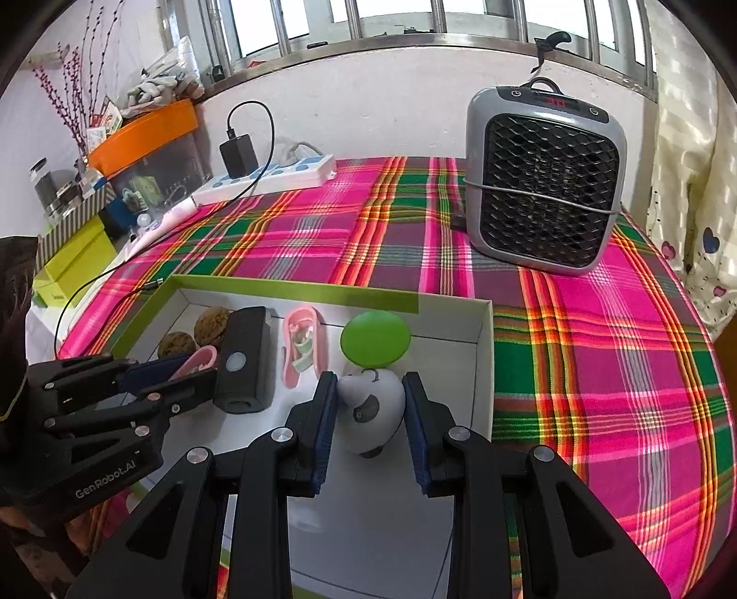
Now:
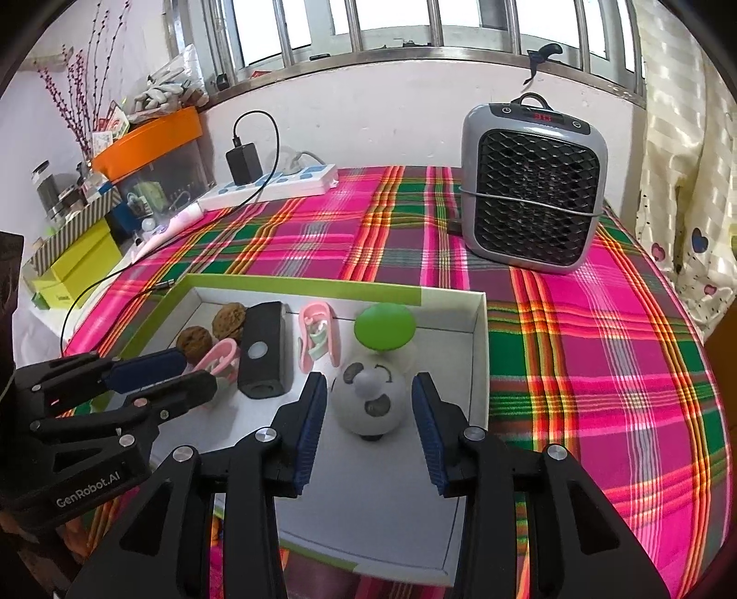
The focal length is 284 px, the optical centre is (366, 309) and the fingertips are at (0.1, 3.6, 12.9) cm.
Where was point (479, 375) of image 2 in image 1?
[483, 392]
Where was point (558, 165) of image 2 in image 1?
[574, 156]
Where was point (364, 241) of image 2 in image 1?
[360, 236]
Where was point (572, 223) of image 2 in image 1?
[588, 221]
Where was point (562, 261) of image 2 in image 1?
[575, 262]
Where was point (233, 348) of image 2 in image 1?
[213, 356]
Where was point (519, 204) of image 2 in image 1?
[530, 198]
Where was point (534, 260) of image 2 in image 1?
[545, 260]
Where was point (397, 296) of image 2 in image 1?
[391, 303]
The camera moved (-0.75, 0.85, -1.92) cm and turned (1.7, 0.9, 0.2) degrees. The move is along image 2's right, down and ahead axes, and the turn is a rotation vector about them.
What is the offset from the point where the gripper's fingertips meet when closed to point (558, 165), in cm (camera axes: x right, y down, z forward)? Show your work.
Match in image 1: (574, 156)
Lens distortion: too large to triangulate
Depth ≈ 14.0 cm
Right of the camera ≈ 12.9 cm
Down from the camera ≈ -9.6 cm
From the fingertips = (right, down, depth) − fingertips = (12.9, -9.6, 14.0) − (0.1, 3.6, 12.9) = (12.8, -13.2, 1.1) cm
Between the fingers? no
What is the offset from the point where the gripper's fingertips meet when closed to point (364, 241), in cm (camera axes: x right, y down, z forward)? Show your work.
Match in image 1: (360, 236)
Lens distortion: small
Corrected for the turn = (360, 236) rotated by (-1.7, -0.9, -0.2) degrees = (355, 245)
Shift in x = 355 − 364 = -9 px, too small to triangulate
Depth ≈ 26.9 cm
Right of the camera ≈ -0.2 cm
Down from the camera ≈ -6.6 cm
From the fingertips = (right, down, depth) − fingertips = (-0.2, -6.6, 26.9) − (0.1, 3.6, 12.9) = (-0.3, -10.2, 14.0) cm
Between the fingers? no
